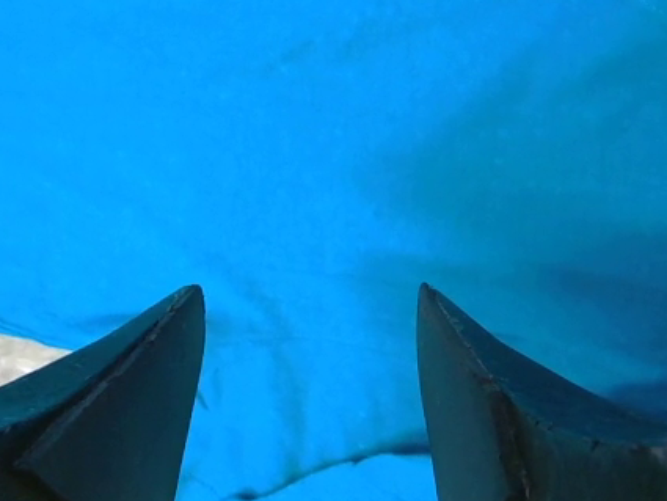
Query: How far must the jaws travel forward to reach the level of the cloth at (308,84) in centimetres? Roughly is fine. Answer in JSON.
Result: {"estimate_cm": 8}
